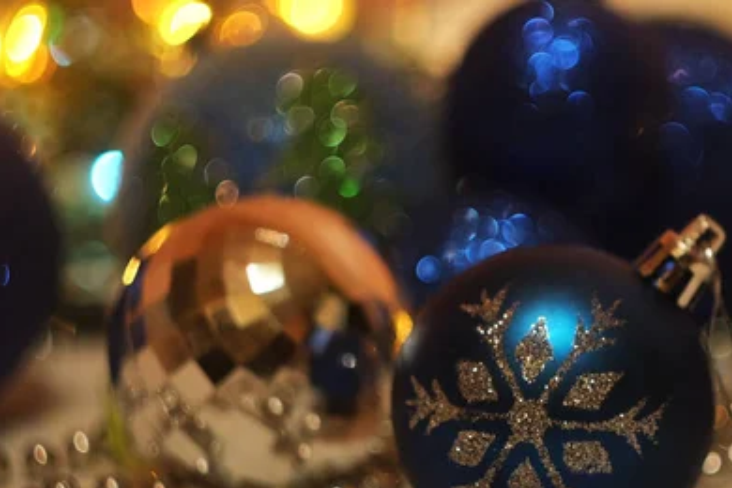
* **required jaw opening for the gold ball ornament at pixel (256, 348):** 6 cm
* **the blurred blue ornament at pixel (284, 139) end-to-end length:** 8 cm
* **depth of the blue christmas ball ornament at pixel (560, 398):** 33 cm
